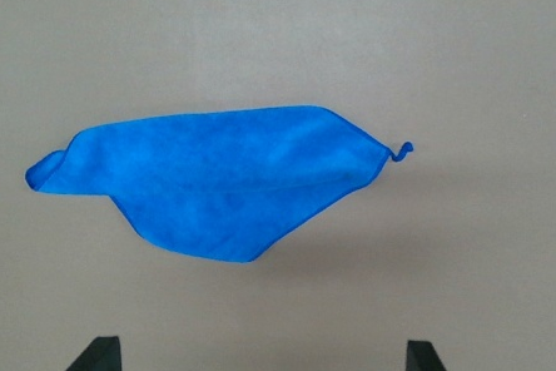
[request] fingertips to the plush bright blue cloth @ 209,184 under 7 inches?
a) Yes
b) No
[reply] b) No
